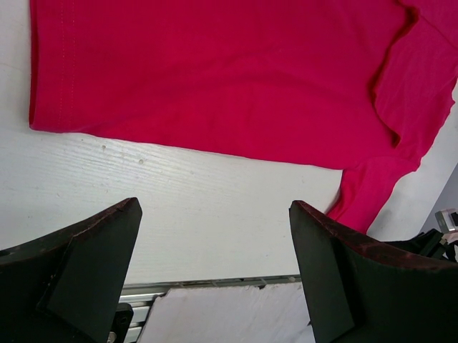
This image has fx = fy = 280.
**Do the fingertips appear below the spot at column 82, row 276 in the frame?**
No.

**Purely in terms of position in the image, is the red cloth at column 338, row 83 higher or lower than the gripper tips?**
Higher.

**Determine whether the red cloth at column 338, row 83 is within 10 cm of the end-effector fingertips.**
No.

